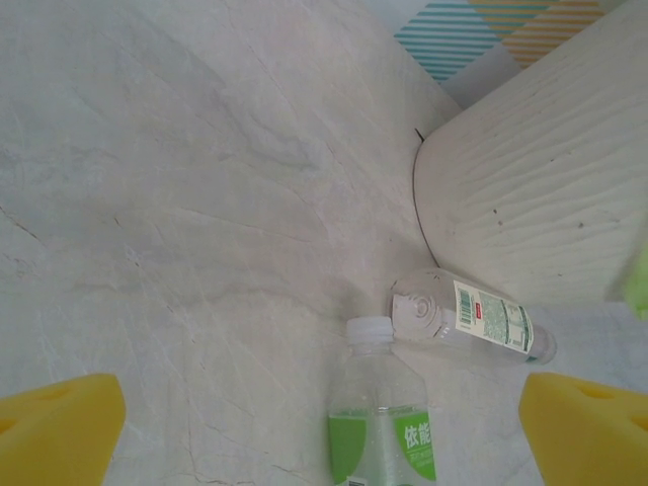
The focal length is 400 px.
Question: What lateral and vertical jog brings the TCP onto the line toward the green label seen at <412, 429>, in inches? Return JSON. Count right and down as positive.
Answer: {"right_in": 2.3, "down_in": 5.5}

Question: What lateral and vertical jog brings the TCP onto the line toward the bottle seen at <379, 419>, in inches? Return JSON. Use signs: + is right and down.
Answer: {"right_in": 1.4, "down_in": 5.1}

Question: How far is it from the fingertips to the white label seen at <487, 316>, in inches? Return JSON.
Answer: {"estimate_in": 10.0}

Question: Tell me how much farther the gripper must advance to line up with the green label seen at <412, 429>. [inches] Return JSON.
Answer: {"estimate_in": 4.1}

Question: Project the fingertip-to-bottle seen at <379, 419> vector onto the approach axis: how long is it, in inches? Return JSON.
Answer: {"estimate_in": 4.0}

